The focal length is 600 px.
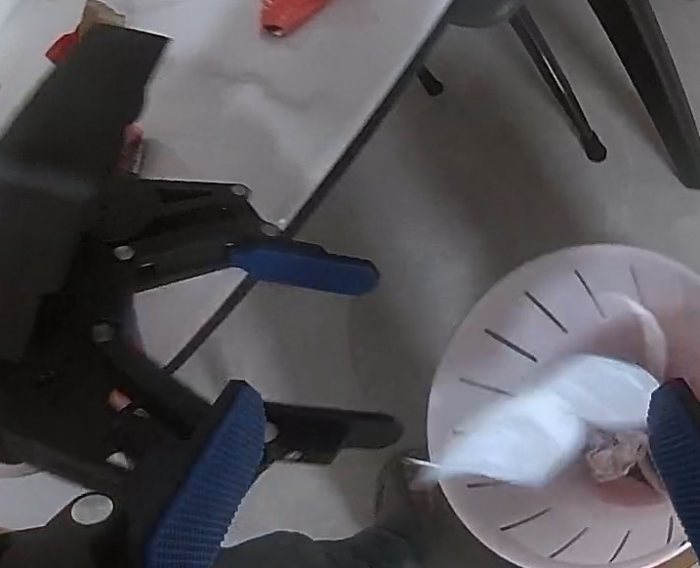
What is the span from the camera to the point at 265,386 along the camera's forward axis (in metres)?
1.308

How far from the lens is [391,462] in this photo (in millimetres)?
1050

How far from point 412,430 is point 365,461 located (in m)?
0.117

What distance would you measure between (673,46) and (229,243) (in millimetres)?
1059

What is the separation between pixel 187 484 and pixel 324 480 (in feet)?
3.651

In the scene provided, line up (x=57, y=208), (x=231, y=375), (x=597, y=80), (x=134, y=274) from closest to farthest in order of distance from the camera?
(x=57, y=208) → (x=134, y=274) → (x=597, y=80) → (x=231, y=375)

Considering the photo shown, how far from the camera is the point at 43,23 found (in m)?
0.808

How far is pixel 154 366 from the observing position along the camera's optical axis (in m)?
0.186

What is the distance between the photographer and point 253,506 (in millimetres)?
1234

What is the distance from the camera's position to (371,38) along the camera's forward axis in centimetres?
31.4

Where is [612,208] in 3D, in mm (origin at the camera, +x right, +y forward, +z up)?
(445, 950, 126)

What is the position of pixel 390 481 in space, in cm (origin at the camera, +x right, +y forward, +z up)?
(6.3, 103.4, -35.2)

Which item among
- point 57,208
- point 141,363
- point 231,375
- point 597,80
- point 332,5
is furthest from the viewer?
point 231,375

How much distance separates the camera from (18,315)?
0.141 m

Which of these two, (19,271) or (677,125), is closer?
(19,271)

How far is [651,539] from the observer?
39.4 centimetres

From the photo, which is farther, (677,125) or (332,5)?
(677,125)

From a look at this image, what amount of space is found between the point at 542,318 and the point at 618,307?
7.1 centimetres

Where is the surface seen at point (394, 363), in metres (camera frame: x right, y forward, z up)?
(0.082, 1.129, -0.150)

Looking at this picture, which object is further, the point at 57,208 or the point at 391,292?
the point at 391,292

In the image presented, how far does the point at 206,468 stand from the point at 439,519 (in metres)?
0.971

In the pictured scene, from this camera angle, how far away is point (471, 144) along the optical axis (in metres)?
1.166

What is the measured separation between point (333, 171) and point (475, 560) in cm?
83.2
